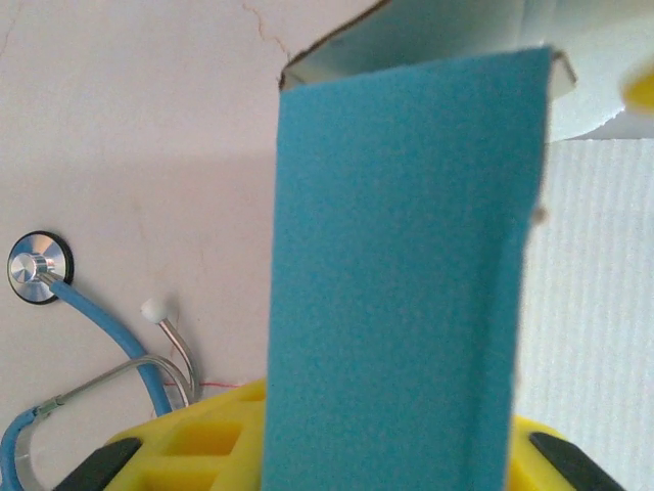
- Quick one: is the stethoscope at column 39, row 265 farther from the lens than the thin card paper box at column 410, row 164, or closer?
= farther
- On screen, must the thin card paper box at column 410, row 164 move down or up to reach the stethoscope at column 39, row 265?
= down
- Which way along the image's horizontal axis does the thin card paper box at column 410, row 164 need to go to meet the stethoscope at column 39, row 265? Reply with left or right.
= left
